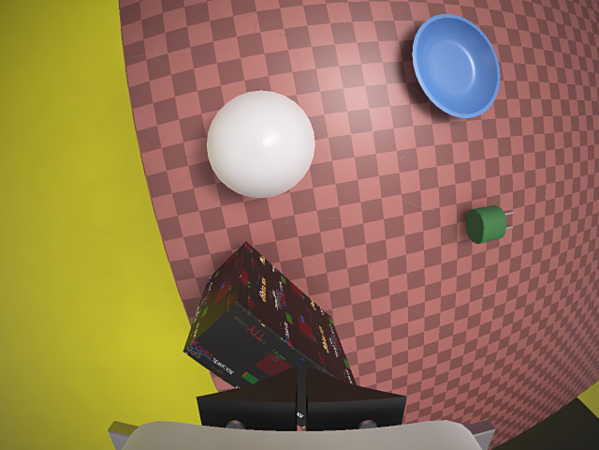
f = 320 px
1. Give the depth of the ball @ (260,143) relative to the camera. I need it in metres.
Roughly 0.151 metres.
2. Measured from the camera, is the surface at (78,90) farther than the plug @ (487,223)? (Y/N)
Y
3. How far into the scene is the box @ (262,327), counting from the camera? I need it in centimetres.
14.5 centimetres or so.
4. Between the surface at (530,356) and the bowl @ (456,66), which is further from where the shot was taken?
The surface at (530,356) sits farther back.
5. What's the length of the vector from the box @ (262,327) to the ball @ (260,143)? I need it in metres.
Approximately 0.088 metres.
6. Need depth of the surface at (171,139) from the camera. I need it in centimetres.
It's roughly 20.3 centimetres from the lens.
